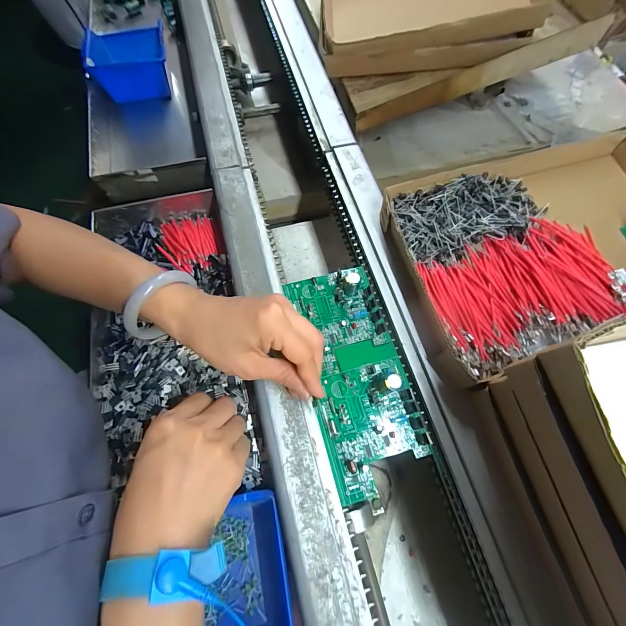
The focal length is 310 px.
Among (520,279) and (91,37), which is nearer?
(520,279)

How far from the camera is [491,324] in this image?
304mm

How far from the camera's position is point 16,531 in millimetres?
181

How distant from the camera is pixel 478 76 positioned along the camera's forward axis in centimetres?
47.4

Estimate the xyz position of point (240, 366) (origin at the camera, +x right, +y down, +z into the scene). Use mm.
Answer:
(-56, 41, 243)

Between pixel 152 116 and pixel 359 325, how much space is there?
52.1 cm

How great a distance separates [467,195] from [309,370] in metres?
0.271

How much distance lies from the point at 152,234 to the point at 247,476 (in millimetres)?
320

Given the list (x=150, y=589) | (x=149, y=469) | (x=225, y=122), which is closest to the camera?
(x=150, y=589)

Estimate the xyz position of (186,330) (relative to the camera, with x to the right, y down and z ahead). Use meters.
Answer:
(-0.102, 0.014, 0.252)

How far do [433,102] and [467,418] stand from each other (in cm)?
47.7

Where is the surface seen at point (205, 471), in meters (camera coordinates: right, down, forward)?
(-0.078, 0.114, 0.225)

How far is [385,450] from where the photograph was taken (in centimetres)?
28.4

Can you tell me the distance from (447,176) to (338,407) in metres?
0.287

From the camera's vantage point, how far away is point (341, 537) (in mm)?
254

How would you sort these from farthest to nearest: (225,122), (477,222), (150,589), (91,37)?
(91,37)
(225,122)
(477,222)
(150,589)

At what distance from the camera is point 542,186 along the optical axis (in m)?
0.388

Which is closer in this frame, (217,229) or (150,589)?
(150,589)

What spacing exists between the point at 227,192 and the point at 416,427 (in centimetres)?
33.6

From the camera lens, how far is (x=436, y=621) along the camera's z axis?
31.7 cm

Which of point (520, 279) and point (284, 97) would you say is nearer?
point (520, 279)

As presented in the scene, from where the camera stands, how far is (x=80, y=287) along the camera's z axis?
288 mm

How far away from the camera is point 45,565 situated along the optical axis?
0.182 m
